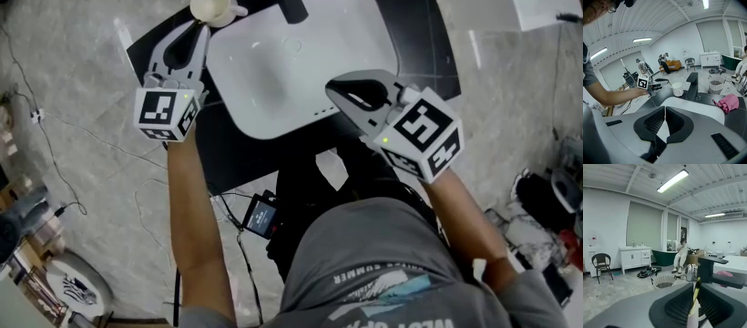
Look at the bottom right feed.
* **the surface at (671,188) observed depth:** 244.4 cm
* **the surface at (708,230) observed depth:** 483.0 cm
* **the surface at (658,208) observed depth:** 354.9 cm
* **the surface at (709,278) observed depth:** 20.5 cm
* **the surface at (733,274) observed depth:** 36.3 cm
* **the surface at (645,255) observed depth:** 280.0 cm
